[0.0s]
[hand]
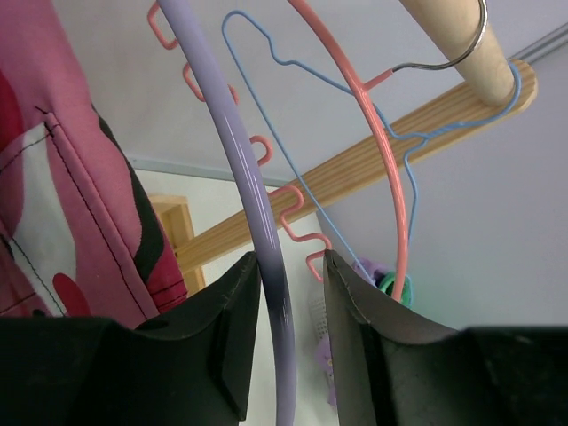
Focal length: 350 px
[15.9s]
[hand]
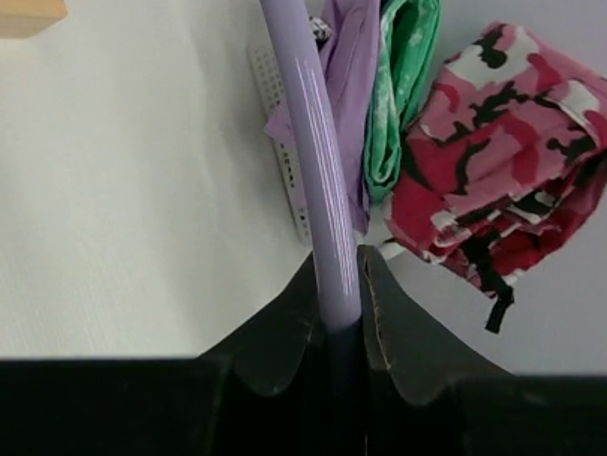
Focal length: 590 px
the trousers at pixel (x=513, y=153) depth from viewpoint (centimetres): 59.3
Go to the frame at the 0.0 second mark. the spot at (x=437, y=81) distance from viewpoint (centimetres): 77.8
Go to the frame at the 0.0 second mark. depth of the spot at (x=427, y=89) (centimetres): 79.8
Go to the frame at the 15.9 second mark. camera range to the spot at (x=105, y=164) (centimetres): 52.6
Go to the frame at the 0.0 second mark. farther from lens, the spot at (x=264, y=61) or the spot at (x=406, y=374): spot at (x=264, y=61)
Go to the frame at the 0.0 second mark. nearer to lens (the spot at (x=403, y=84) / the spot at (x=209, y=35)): spot at (x=209, y=35)
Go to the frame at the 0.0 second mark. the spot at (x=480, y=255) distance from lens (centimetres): 81.5
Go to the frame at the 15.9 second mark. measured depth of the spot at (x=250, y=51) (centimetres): 76.1
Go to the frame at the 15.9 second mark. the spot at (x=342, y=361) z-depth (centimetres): 9.8
